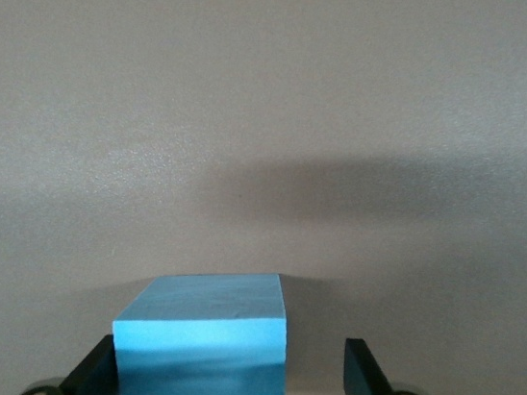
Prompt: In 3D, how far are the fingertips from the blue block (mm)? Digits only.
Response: 48

